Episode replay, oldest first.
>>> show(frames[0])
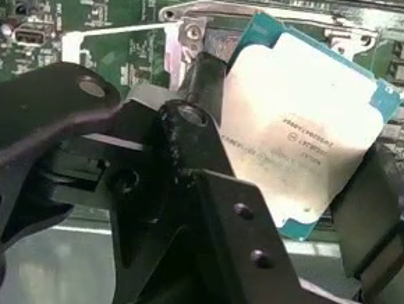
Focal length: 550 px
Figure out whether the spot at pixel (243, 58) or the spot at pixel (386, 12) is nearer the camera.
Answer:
The spot at pixel (243, 58).
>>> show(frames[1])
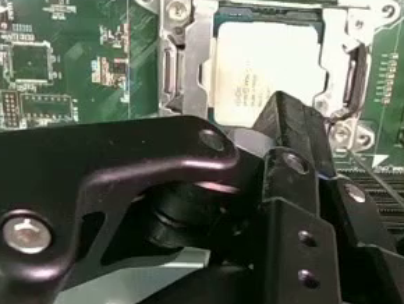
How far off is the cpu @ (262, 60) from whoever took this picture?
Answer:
21.6 centimeters.
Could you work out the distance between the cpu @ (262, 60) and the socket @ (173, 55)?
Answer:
3.5 centimeters.
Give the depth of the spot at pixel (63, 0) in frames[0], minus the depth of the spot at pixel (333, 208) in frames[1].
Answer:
14.3 centimeters.
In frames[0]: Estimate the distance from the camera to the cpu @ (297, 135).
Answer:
14.3 centimeters.
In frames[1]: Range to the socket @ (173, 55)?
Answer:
21.8 centimeters.
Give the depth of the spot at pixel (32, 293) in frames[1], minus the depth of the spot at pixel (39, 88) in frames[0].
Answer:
-3.0 centimeters.
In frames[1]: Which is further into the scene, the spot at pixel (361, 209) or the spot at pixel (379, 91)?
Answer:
The spot at pixel (379, 91).
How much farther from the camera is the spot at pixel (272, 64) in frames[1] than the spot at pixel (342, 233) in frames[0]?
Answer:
7.4 centimeters.
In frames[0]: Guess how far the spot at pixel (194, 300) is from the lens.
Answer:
7.7 centimeters.
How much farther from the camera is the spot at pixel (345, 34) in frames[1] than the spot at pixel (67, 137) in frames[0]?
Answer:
11.8 centimeters.
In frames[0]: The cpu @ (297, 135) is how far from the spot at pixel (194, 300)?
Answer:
7.5 centimeters.
